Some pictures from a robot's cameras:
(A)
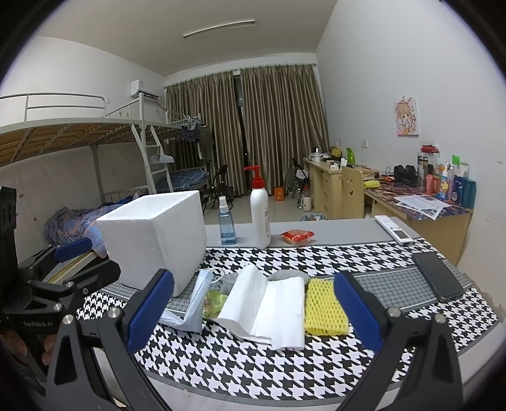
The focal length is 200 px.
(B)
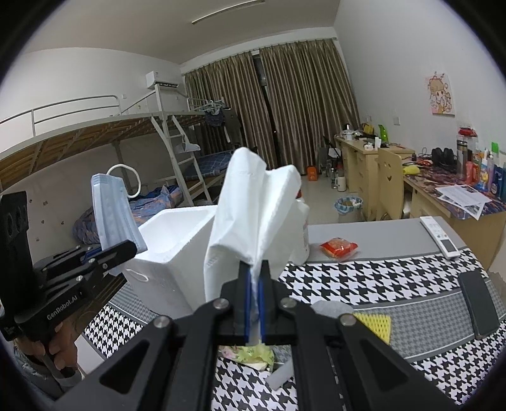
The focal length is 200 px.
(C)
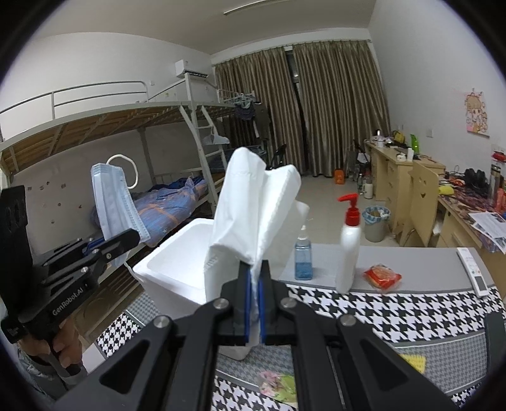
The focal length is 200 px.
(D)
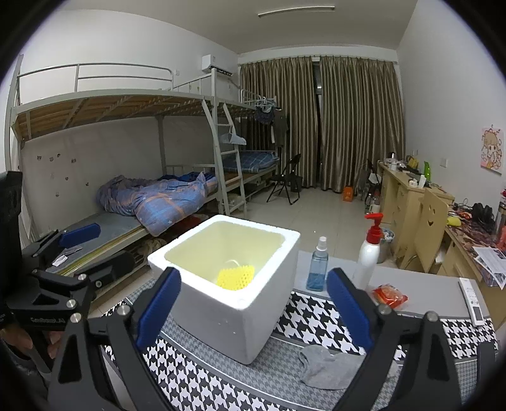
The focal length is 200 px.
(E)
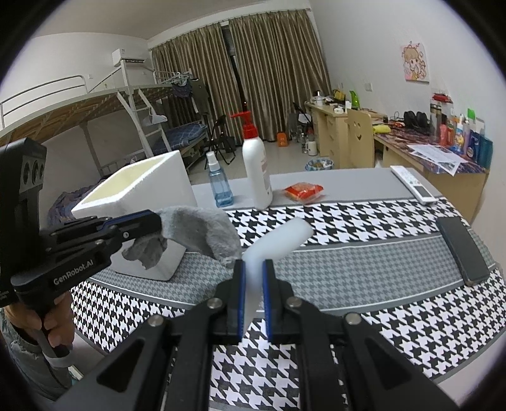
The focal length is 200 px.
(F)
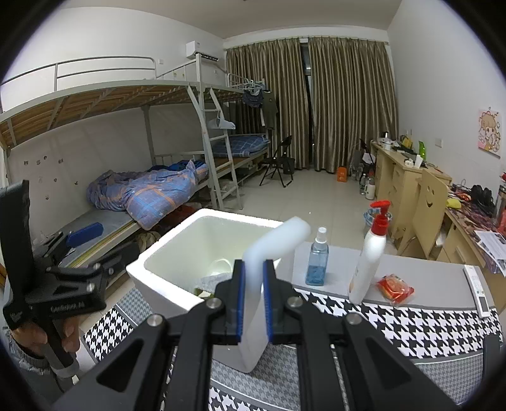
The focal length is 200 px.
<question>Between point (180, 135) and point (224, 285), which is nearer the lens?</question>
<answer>point (224, 285)</answer>
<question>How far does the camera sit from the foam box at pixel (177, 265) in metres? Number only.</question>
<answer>0.276</answer>
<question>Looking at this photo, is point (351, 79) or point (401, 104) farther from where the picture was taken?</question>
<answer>point (351, 79)</answer>
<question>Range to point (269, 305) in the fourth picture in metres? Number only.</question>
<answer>0.235</answer>
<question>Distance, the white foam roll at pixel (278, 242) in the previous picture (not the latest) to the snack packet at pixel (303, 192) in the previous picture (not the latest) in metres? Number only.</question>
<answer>0.279</answer>
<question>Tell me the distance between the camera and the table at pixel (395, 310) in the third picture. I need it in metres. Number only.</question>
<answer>0.262</answer>
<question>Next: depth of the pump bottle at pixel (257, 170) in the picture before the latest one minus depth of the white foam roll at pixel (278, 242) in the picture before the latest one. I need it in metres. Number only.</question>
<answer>0.224</answer>
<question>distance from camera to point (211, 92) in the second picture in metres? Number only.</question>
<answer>3.399</answer>
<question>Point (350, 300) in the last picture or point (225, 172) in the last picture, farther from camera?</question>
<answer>point (225, 172) in the last picture</answer>
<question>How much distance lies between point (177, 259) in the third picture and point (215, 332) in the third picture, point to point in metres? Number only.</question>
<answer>0.293</answer>
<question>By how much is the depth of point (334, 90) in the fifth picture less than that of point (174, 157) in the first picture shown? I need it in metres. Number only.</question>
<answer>1.606</answer>
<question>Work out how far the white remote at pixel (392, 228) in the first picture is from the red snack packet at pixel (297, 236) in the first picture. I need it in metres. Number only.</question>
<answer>0.287</answer>
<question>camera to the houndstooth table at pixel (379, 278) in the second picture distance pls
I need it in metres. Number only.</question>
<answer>0.304</answer>
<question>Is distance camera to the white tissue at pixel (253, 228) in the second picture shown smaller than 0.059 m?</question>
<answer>No</answer>
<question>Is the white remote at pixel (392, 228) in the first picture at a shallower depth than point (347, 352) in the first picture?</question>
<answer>No</answer>
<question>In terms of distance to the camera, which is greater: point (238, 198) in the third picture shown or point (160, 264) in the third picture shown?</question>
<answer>point (160, 264) in the third picture shown</answer>
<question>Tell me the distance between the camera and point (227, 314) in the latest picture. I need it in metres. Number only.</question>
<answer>0.073</answer>
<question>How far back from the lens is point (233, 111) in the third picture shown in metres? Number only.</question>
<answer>2.900</answer>
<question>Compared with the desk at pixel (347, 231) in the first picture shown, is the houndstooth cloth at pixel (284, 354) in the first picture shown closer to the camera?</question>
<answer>Yes</answer>
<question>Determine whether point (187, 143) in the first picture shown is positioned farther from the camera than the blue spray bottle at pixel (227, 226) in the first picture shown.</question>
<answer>Yes</answer>
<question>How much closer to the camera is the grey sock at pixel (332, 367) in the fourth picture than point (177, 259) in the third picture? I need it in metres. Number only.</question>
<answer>0.112</answer>
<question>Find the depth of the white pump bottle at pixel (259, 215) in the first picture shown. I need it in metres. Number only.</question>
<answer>0.446</answer>
